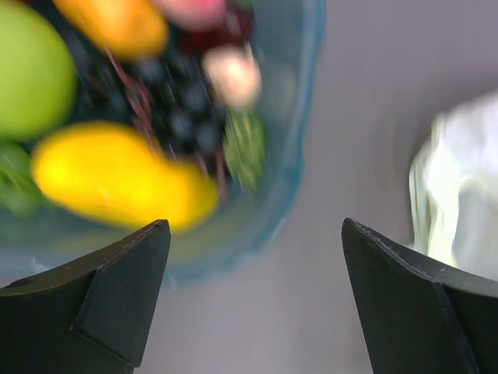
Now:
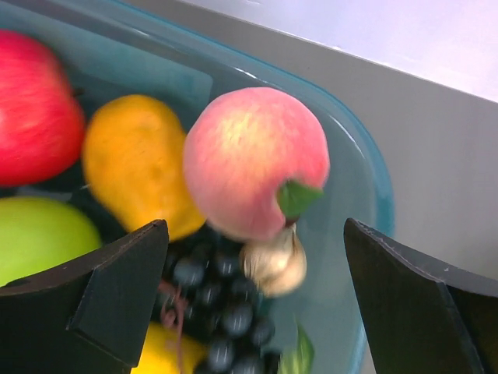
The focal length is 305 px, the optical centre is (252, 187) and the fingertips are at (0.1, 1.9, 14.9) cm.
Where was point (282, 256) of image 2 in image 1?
[238, 66]
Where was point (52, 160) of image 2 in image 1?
out of view
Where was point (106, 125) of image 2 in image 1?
out of view
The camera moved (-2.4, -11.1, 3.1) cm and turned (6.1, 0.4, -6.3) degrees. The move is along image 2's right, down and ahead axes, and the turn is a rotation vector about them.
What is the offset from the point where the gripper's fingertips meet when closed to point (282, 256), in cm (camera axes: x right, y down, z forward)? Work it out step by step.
Match in image 1: (238, 66)
Lens distortion: small
With the camera's turn undone = (238, 66) rotated by (-6.1, -0.4, 6.3) degrees = (248, 101)
Shift in y = 101 - 256 = -155 px
Pixels from centre = 101 - 187 = -86 px
Depth = (focal length · move down - pixels from centre · move ahead) / shift = (305 · (-11.1) - (-86) · 3.1) / (-155) = (-3385.5 - (-266.6)) / (-155) = -3118.9 / (-155) = 20.1 cm
Right of the camera = (x - centre x) · depth / focal length = (282 - 252) · 20.1 / 305 = 2.0 cm
Down from the camera = (y - centre y) · depth / focal length = (256 - 187) · 20.1 / 305 = 4.5 cm
Offset = (right, down, depth) - fingertips = (2.0, 4.5, 20.1) - (0.1, 1.9, 14.9) = (1.9, 2.6, 5.2) cm
If I closed now, would that point be between the fingertips? no
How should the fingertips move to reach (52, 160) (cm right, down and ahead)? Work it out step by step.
Match in image 1: out of view, so can't triangulate
Estimated depth ≈ 15.7 cm
Right of the camera ≈ -10.5 cm
Down from the camera ≈ -1.4 cm
Offset = (right, down, depth) - fingertips = (-10.5, -1.4, 15.7) - (0.1, 1.9, 14.9) = (-10.6, -3.3, 0.8) cm
If I closed now, would that point be between the fingertips? no
